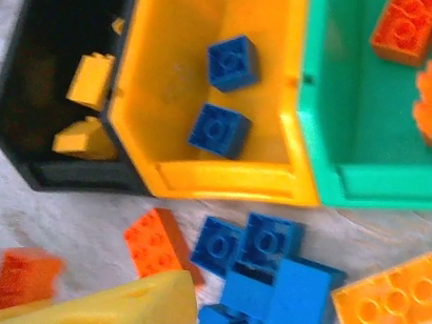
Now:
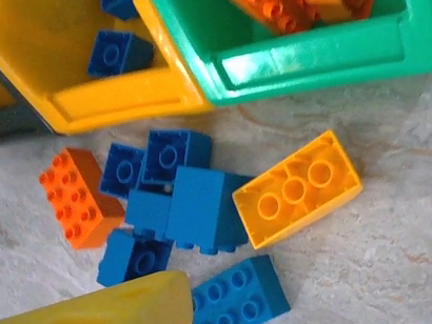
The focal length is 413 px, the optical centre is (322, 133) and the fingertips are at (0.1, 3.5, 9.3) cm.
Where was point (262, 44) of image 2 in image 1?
[388, 166]
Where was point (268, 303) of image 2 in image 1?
out of view
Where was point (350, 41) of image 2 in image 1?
out of view
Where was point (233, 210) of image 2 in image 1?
[331, 309]
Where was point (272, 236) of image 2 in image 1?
out of view
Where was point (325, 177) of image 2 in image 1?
[427, 295]
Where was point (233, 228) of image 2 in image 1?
out of view
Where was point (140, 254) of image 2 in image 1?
out of view
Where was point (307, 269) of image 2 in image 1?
out of view
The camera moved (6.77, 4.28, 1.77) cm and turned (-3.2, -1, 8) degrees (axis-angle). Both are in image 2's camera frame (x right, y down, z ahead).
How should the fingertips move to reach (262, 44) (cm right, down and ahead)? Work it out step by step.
In image 1: (388, 166)
Lens distortion: small
With the camera's turn undone = (388, 166) rotated by (3.2, 1, -8) degrees = (398, 133)
Disparity in x = 398 - 262 = 136 px
Pixels from centre = 398 - 322 = 76 px
Depth = (focal length * move right - pixels from centre * move ahead) / disparity = (413 * 6.77 - 76 * 1.77) / 136 = (2796.01 - 134.52) / 136 = 2661.49 / 136 = 19.6 cm
Right of the camera = (x - centre x) * depth / focal length = (262 - 322) * 19.6 / 413 = -2.8 cm
Down from the camera = (y - centre y) * depth / focal length = (44 - 133) * 19.6 / 413 = -4.2 cm
Offset = (right, down, depth) - fingertips = (-2.8, -4.2, 19.6) - (0.1, 3.5, 9.3) = (-2.9, -7.7, 10.3) cm
If I closed now, would that point be between the fingertips? no
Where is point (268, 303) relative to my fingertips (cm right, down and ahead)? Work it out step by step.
In image 1: out of view, so can't triangulate
Depth ~ 20.1 cm
Right of the camera = (x - centre x) * depth / focal length = (268 - 322) * 20.1 / 413 = -2.6 cm
Down from the camera = (y - centre y) * depth / focal length = (303 - 133) * 20.1 / 413 = 8.3 cm
Offset = (right, down, depth) - fingertips = (-2.6, 8.3, 20.1) - (0.1, 3.5, 9.3) = (-2.7, 4.8, 10.8) cm
If I closed now, would that point be between the fingertips? no
